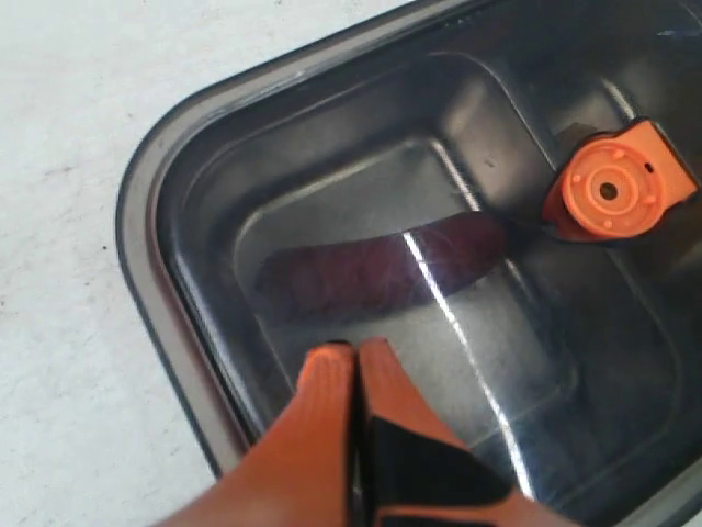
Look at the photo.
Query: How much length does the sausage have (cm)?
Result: around 9.7 centimeters
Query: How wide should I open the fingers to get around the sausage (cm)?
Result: 2.8 centimeters
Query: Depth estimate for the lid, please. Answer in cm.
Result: Close to 16.5 centimeters.
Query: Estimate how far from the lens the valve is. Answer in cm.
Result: Maybe 16.0 centimeters.
